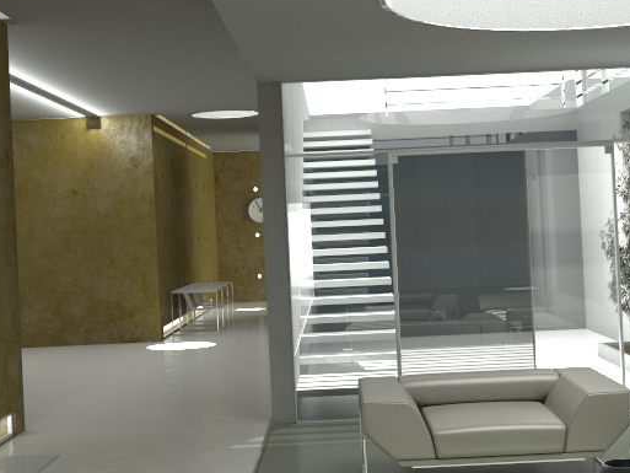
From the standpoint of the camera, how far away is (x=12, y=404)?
340 inches

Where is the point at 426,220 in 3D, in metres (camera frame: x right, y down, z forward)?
(0.88, -0.13, 8.58)

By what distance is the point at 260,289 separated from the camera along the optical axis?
23.8 meters

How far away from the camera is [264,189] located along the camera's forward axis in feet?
28.4

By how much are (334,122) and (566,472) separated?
3.43 metres

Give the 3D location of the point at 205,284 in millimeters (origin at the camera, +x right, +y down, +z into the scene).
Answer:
(-1905, 834, 19090)

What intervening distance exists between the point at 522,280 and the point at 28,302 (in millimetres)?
9320

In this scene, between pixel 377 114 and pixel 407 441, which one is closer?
pixel 407 441

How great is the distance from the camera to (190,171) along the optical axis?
19977 millimetres

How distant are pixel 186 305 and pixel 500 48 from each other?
11923mm

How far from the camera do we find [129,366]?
13.0 m

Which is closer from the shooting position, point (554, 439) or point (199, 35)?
point (554, 439)

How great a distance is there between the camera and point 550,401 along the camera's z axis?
21.2ft

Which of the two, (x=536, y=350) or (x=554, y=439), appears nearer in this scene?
(x=554, y=439)

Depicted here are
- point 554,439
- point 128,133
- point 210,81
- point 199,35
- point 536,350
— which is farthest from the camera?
point 128,133

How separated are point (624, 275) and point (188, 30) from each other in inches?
191

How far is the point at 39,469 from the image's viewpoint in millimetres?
5907

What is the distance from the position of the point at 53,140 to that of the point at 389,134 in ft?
27.8

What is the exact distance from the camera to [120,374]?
12293 mm

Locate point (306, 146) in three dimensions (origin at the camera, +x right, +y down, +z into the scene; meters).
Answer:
(-0.07, -0.71, 8.63)

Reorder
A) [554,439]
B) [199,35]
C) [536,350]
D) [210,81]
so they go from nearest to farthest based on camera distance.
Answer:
1. [554,439]
2. [536,350]
3. [199,35]
4. [210,81]

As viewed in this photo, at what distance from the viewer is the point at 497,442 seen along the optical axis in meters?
5.85

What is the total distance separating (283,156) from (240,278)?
1527 centimetres
